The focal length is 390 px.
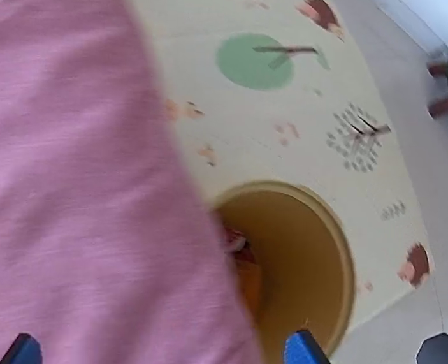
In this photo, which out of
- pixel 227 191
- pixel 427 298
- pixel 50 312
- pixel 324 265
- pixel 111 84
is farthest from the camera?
pixel 427 298

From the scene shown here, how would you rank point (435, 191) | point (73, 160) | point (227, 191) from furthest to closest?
1. point (435, 191)
2. point (227, 191)
3. point (73, 160)

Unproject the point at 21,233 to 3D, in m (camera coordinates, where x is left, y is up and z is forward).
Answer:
(0.092, -0.022, 0.160)

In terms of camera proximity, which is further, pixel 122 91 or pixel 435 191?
pixel 435 191

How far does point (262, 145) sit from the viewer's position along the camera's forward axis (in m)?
0.845

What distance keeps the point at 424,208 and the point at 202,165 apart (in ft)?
2.337

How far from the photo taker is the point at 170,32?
81.7cm

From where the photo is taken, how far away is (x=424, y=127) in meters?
1.154

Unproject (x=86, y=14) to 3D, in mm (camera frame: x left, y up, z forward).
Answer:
(77, 102, 209)

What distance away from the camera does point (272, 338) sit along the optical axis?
613 millimetres

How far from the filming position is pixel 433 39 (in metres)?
1.198

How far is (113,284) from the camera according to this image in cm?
17.4

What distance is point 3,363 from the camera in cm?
8.2

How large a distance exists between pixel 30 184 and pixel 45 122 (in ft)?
0.110

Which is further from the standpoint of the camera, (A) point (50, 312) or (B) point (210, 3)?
(B) point (210, 3)

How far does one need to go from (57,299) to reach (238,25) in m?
0.867

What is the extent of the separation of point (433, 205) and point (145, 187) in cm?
113.2

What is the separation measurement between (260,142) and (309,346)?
2.483ft

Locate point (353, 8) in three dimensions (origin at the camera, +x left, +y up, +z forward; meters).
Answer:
(-0.434, 0.573, 1.143)

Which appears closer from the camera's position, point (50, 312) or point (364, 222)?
point (50, 312)

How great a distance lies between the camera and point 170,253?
0.195 m

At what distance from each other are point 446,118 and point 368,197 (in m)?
0.590

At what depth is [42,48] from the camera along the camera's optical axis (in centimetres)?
18.8
